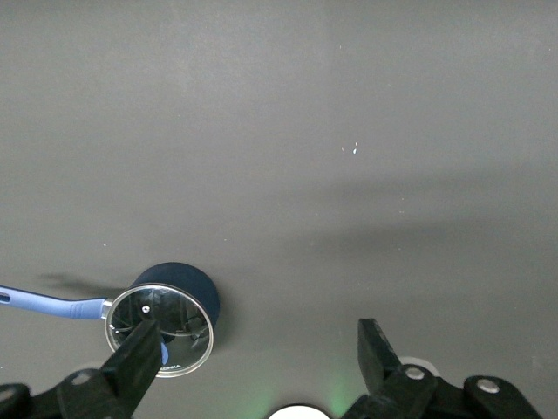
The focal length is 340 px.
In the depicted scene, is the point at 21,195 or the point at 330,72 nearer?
the point at 330,72

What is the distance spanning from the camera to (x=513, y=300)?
1.932 feet

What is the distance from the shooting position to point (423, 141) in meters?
0.51

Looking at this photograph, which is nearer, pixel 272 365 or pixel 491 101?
pixel 491 101

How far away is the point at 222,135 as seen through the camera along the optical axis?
20.40 inches

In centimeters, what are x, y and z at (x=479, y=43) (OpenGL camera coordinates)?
(27.6, 23.8, -46.8)

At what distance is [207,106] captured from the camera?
505mm

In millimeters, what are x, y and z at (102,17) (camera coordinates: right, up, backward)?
(-253, 275, -472)

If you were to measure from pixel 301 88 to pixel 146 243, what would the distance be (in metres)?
0.36

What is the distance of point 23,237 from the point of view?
58.0 centimetres

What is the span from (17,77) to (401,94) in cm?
57.0

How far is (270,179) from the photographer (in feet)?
1.76

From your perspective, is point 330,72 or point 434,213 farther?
point 434,213

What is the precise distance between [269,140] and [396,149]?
7.65 inches

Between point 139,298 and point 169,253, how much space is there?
0.309ft

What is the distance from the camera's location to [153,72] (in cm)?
49.3

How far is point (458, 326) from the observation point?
0.61m

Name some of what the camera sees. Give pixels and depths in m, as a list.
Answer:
- blue handle (53, 303): 0.508 m
